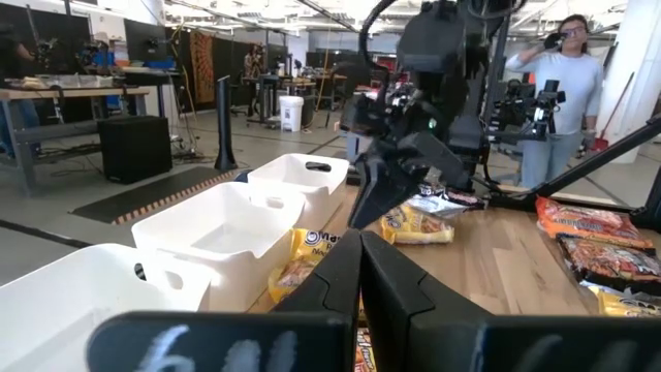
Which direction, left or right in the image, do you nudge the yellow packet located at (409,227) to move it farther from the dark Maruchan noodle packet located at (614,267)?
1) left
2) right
1
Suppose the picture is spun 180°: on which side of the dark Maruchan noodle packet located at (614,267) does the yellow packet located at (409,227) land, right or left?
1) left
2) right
2
